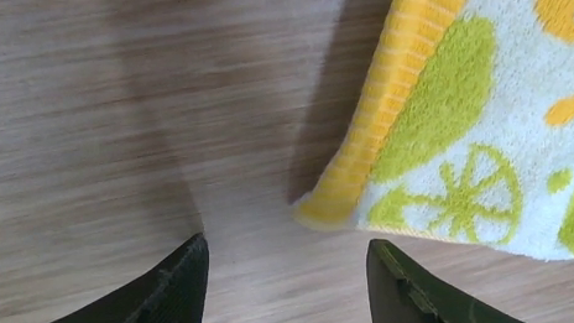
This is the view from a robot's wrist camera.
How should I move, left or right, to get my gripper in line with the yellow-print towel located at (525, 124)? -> Pretty sure it's right.
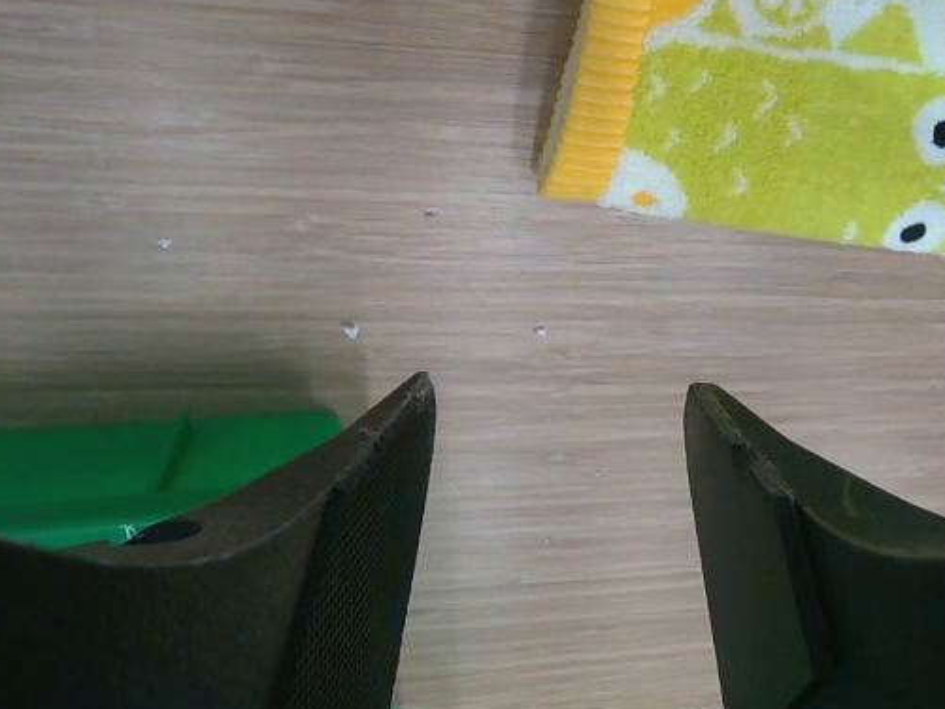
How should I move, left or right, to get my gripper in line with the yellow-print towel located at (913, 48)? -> Pretty sure it's right.
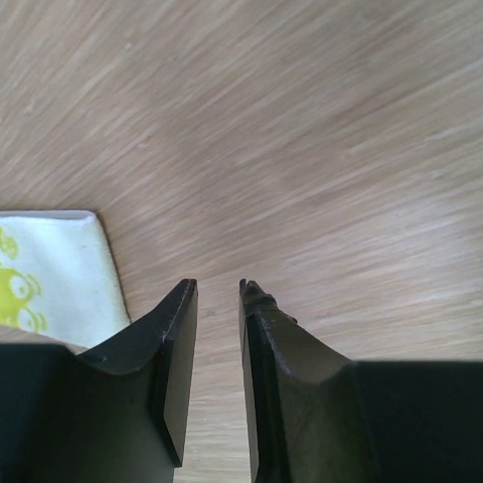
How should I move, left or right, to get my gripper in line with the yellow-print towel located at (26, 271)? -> Pretty sure it's left.
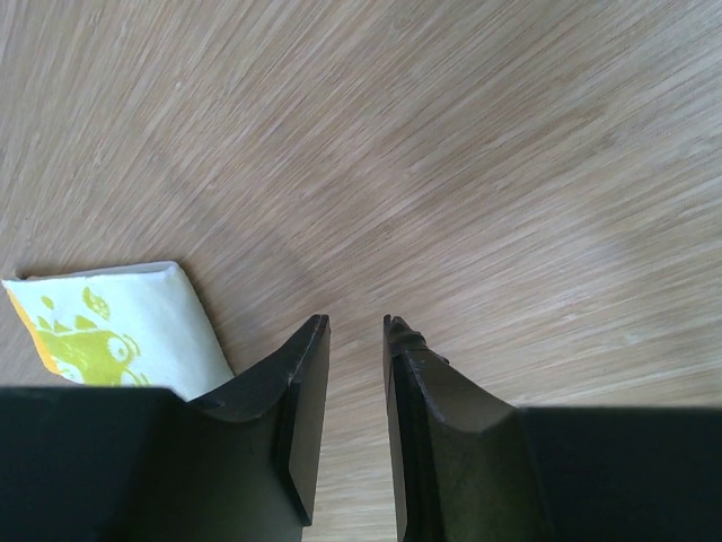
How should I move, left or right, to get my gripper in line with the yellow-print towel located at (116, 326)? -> Pretty sure it's left.
